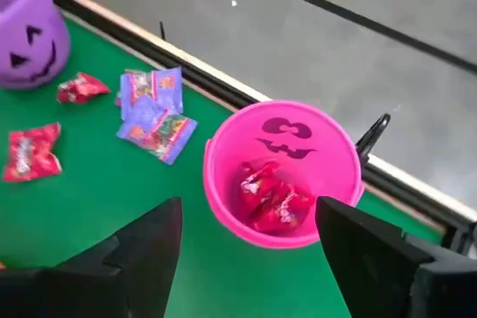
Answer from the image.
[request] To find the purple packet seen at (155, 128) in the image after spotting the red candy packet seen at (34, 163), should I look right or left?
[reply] right
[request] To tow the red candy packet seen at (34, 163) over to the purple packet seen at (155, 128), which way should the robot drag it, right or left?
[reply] right
